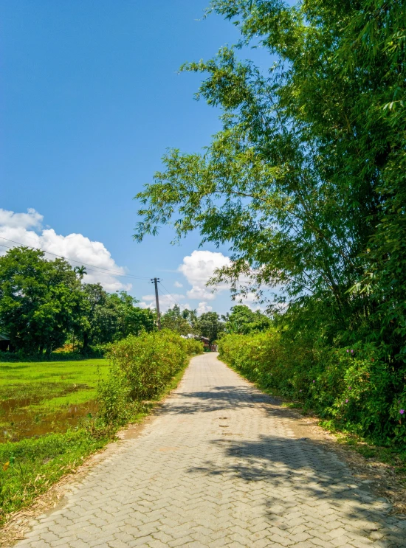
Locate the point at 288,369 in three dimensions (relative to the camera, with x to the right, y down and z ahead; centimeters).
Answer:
(261, 289, 1088)

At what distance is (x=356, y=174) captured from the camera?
5859 mm

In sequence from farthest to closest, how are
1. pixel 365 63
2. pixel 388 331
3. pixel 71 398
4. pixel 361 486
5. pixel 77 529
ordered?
pixel 71 398
pixel 388 331
pixel 365 63
pixel 361 486
pixel 77 529

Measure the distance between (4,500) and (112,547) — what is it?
1639 mm

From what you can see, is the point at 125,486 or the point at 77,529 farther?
the point at 125,486

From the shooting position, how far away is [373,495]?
386 centimetres

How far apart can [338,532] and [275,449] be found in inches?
104

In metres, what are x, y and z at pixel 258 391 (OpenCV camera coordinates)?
(2.02, 4.26, 13.01)

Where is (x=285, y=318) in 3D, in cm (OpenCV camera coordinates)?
(219, 120, 952)

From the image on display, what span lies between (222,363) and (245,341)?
10.8 meters

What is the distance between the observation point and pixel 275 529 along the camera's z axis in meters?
3.17

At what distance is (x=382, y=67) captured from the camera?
17.5ft

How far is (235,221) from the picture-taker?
32.6ft

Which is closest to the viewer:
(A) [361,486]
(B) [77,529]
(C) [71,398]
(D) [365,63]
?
(B) [77,529]

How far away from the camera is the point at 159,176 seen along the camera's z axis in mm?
10609

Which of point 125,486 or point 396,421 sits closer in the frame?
point 125,486

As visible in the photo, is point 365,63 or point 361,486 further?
point 365,63

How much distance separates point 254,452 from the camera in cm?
551

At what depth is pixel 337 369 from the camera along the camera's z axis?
6703 millimetres

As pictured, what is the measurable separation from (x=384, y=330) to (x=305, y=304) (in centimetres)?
261

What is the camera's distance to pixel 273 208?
9.19m

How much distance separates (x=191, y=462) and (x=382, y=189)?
4597 millimetres

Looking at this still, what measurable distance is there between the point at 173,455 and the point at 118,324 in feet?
151
